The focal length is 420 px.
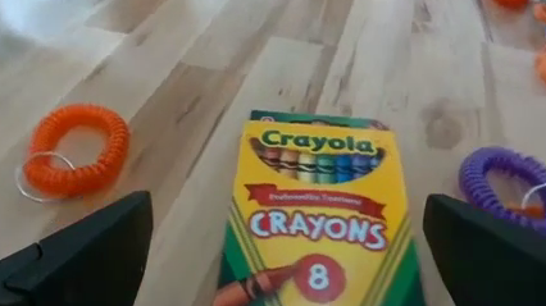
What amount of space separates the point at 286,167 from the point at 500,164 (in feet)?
0.33

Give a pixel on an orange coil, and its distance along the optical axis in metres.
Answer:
(74, 151), 0.189 metres

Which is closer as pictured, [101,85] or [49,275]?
[49,275]

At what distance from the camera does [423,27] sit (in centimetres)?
29.1

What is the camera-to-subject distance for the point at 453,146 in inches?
8.21

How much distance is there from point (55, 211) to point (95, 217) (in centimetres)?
9.6

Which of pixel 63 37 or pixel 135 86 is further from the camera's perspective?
pixel 63 37

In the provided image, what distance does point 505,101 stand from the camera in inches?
9.30

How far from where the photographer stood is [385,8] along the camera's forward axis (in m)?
0.31

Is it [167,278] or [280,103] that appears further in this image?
[280,103]

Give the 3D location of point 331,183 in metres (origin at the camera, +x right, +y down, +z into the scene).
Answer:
(0.024, 0.013, 0.173)

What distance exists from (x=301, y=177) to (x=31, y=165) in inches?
4.55

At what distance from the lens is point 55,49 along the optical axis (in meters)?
0.25

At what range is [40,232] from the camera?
0.525 ft

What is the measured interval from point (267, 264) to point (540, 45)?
0.820ft

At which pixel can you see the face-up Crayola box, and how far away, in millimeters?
(322, 229), 157 millimeters

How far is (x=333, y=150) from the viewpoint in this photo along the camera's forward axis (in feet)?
0.61

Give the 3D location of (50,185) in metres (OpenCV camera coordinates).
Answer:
(-0.093, 0.013, 0.168)

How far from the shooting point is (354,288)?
14.2cm
